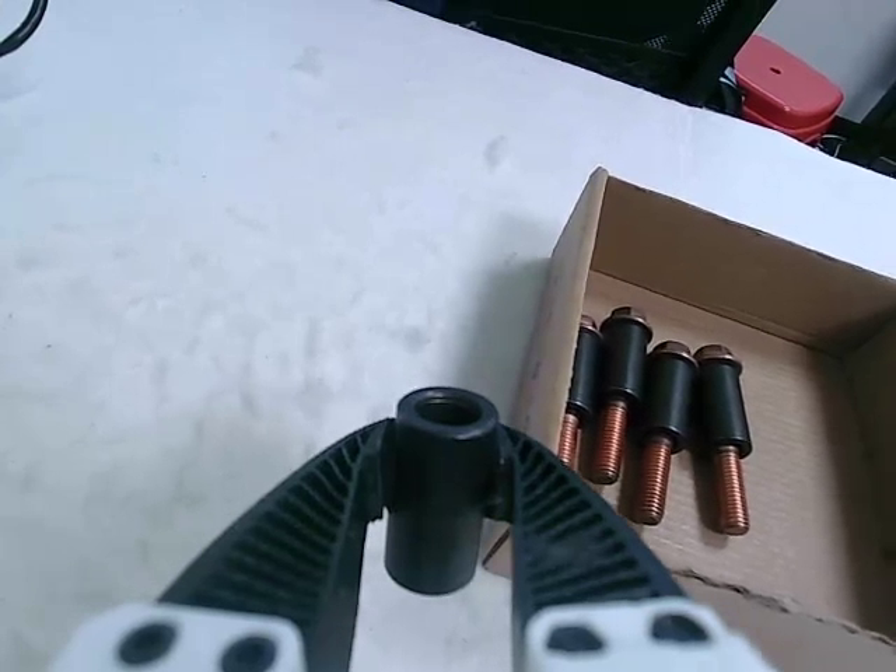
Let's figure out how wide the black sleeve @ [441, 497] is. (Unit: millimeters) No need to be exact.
To fit around the black sleeve @ [441, 497], the fingers should spread 22 millimeters.
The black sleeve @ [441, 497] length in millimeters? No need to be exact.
Based on the photo, the length of the black sleeve @ [441, 497] is estimated at 42 millimeters.
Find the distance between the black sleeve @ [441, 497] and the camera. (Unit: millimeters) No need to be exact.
The depth of the black sleeve @ [441, 497] is 122 millimeters.
